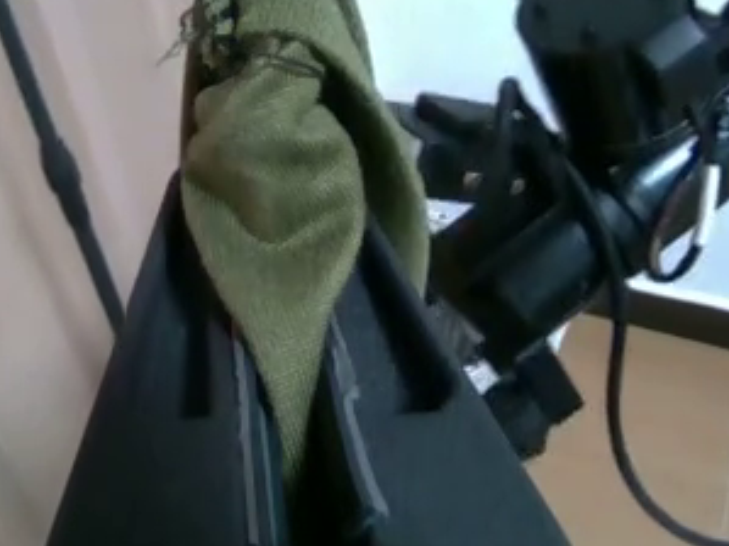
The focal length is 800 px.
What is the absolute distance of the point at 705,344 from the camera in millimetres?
1679

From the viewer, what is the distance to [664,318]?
5.571 feet

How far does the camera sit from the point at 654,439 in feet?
4.964

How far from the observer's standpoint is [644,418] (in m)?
1.550

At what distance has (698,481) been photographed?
4.762 ft

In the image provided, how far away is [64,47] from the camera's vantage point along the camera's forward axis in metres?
1.039

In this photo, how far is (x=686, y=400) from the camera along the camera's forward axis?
157.8 centimetres

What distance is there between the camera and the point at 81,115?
1106 millimetres
